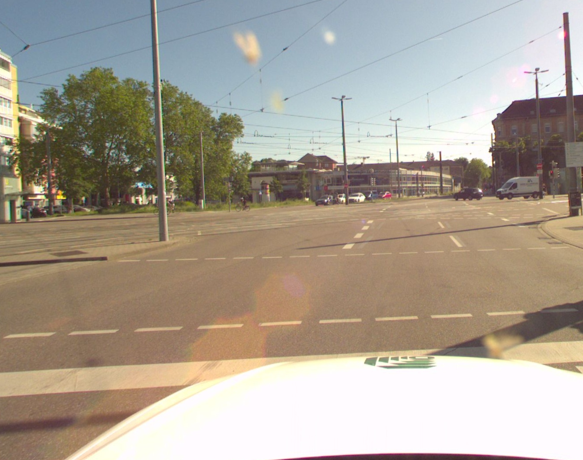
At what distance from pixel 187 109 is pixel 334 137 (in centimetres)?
5038

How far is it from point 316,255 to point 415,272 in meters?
3.76

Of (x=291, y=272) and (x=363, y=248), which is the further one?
(x=363, y=248)

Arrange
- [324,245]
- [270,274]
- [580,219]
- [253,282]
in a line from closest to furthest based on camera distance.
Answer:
[253,282] < [270,274] < [324,245] < [580,219]

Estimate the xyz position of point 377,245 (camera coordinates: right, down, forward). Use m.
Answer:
(2.67, 0.47, 12.84)

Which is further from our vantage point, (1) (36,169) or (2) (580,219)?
(1) (36,169)

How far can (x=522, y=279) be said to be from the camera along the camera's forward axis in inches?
270

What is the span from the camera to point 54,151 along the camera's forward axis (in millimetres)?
65185

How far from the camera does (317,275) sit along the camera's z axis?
835 centimetres

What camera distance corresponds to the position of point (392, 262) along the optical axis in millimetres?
9473

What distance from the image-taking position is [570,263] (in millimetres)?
7939

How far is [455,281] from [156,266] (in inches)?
269

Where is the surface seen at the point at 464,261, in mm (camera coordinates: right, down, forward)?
(3831, 722, 8989)

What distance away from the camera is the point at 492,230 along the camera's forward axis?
15125 millimetres

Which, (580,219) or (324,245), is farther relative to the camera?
(580,219)

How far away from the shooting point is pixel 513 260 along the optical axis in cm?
864

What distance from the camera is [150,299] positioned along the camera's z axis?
7.35 meters

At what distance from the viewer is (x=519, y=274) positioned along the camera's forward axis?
287 inches

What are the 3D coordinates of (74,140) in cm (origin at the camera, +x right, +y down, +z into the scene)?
(-2637, -1150, 6192)

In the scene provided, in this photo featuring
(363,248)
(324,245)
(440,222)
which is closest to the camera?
(363,248)

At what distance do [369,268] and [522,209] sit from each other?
2176 cm

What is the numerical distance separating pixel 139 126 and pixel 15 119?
82.1 ft

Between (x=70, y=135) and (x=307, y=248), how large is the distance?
192ft
